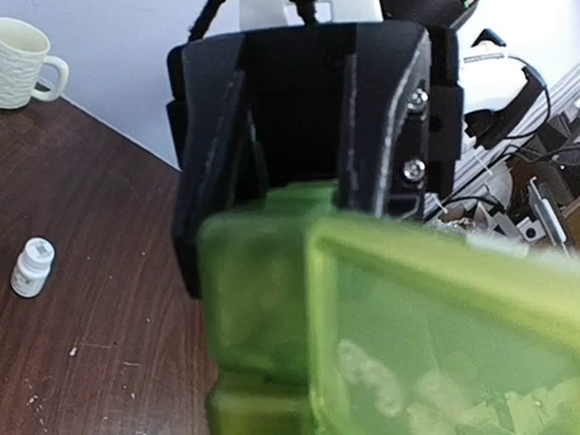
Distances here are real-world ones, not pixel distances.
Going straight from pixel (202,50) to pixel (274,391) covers 3.7in.
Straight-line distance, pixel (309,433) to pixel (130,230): 17.3in.
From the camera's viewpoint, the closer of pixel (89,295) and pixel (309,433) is pixel (309,433).
